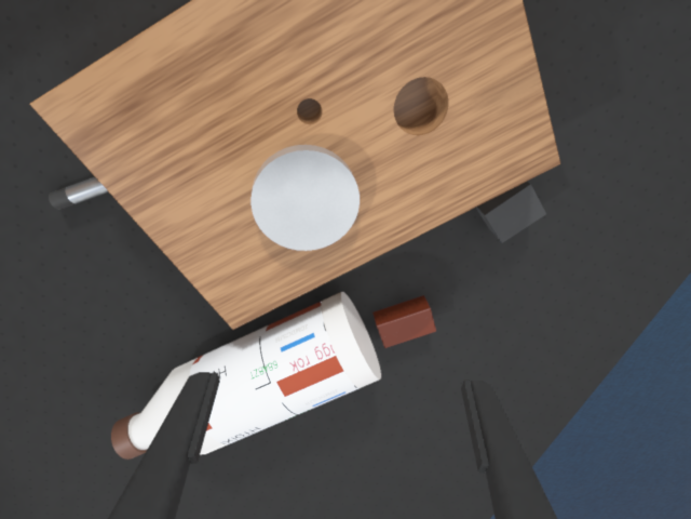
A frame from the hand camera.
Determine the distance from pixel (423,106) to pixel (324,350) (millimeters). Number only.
156

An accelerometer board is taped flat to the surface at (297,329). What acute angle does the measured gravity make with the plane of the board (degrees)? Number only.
10

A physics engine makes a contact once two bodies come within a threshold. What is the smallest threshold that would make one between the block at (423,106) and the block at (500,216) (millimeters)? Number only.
21

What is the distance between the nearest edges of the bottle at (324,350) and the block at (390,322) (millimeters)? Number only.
8

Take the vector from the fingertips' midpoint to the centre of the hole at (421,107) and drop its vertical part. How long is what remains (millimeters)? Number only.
81

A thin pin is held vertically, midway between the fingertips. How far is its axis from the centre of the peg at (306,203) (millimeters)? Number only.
18

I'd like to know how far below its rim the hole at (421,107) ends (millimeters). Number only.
18

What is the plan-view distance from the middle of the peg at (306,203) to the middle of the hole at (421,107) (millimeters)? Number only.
73

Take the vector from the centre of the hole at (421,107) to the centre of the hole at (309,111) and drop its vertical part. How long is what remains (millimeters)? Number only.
54

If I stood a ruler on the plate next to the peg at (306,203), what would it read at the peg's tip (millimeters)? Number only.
9

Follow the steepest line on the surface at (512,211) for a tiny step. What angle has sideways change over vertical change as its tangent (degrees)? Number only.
90

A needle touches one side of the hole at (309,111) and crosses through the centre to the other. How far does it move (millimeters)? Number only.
12

